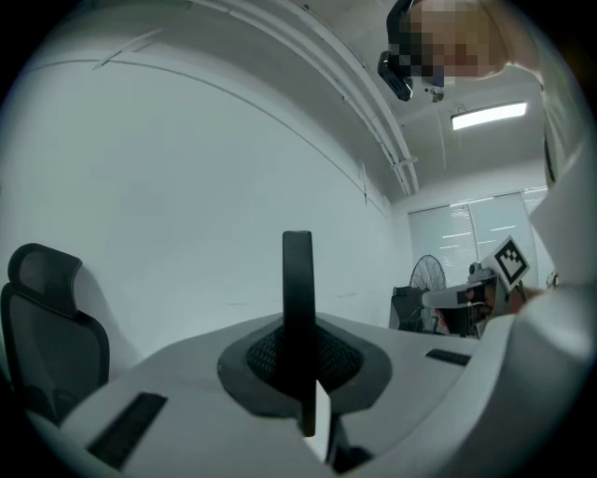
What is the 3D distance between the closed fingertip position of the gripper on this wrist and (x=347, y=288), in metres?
0.97

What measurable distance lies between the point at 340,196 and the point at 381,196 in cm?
142.5

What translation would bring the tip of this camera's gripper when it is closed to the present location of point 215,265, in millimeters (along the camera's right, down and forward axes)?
(-297, 37, 337)

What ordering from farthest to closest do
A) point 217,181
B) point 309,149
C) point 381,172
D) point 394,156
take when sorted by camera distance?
point 381,172, point 394,156, point 309,149, point 217,181

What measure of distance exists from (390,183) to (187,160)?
319.2 cm

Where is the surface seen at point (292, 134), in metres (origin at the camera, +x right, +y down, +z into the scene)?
(-0.036, -0.694, 0.804)

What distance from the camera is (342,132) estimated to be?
4.907 ft

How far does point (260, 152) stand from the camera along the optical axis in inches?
24.83

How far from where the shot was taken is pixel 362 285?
3.712ft

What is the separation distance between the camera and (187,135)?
39.8 centimetres

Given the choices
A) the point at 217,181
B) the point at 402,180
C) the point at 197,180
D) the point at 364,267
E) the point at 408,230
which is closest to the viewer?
the point at 197,180

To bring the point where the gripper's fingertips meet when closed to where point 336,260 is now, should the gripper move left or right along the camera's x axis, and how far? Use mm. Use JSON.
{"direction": "right", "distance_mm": 248}

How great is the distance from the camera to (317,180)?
90.5 centimetres

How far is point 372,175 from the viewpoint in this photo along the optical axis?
1854mm

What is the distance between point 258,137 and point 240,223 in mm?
484

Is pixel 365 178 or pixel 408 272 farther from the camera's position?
pixel 408 272

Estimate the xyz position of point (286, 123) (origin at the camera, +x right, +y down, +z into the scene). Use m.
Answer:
(-0.074, -0.774, 0.780)

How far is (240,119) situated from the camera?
56.4 cm

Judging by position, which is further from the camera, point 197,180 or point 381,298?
point 381,298

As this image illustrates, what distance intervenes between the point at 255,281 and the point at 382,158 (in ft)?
9.94

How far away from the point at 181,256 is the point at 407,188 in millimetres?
2920

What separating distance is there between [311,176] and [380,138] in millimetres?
1154

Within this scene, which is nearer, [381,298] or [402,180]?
[381,298]

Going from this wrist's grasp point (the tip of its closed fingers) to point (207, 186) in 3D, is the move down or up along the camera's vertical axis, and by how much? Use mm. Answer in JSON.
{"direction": "up", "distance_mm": 254}

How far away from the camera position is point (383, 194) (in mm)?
2104

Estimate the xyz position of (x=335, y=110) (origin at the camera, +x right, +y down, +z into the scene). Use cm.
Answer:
(50.7, -175.6, 147.9)

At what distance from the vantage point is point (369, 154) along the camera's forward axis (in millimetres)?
2040
